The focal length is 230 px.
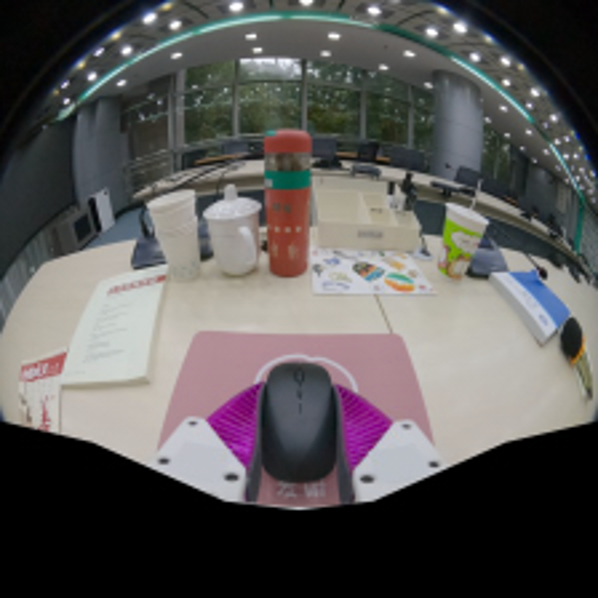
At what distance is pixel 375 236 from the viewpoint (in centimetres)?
43.7

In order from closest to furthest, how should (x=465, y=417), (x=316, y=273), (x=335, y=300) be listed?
(x=465, y=417), (x=335, y=300), (x=316, y=273)

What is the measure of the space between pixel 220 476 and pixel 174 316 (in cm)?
28.5

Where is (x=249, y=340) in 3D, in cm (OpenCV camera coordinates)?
(-5.9, 5.0, 27.1)

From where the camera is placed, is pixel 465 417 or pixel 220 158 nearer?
pixel 465 417

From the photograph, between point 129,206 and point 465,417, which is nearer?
point 465,417

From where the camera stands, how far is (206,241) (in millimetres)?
422

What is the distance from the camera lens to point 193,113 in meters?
3.165

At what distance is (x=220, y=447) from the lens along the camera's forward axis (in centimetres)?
7.9

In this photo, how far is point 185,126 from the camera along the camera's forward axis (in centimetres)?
332.2

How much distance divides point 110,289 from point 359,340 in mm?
436

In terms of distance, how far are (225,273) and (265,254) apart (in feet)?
0.293

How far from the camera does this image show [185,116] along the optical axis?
124.25 inches

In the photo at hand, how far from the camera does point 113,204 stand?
3179 mm

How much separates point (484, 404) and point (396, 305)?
197 mm

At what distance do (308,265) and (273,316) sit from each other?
0.138 metres

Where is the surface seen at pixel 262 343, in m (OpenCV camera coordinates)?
(-0.043, 0.052, 0.269)

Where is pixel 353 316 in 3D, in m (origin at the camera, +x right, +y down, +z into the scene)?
(0.073, 0.024, 0.307)

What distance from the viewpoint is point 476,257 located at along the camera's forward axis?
0.396 metres

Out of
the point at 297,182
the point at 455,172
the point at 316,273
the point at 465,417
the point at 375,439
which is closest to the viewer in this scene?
the point at 375,439

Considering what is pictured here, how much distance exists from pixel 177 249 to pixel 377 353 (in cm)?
32.4

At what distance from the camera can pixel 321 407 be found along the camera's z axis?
132 millimetres

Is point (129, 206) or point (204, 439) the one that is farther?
point (129, 206)
